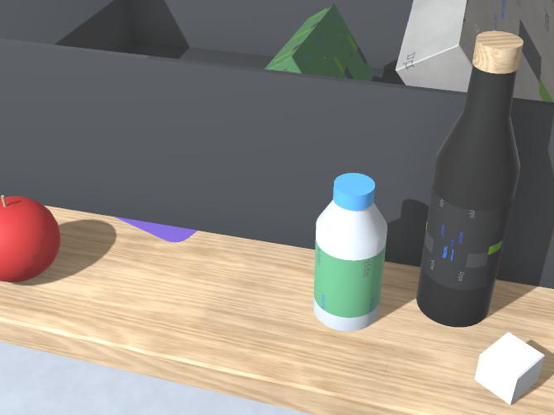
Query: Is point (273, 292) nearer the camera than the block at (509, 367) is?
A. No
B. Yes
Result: A
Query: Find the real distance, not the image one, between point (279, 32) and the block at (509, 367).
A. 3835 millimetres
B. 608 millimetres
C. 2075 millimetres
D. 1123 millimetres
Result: B
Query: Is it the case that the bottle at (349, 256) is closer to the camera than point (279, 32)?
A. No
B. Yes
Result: B
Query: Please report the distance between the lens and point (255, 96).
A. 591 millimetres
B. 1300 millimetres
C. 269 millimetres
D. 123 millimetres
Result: A
